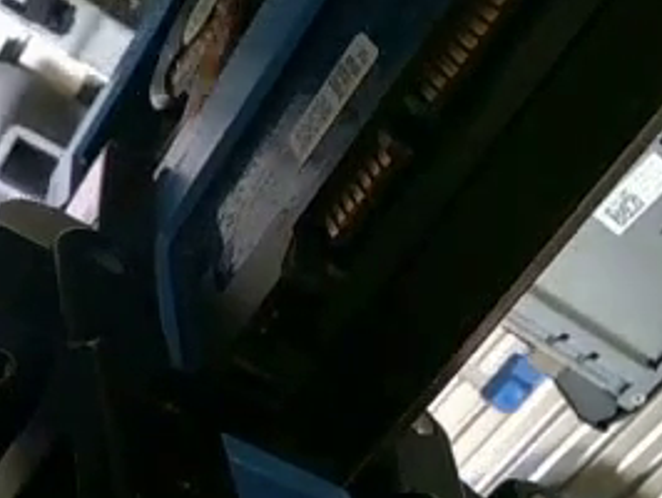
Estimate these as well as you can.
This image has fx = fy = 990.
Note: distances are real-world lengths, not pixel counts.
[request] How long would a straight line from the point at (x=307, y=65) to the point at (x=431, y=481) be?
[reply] Close to 5.4 cm.
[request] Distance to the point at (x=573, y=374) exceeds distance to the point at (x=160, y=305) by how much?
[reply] The point at (x=573, y=374) sits 25.8 cm further back.
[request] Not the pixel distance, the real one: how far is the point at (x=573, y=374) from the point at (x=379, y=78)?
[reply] They're about 29.0 cm apart.
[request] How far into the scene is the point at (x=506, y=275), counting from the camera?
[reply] I'd say 10.8 cm.
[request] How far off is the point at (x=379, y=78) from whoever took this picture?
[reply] 11.1 cm, roughly.
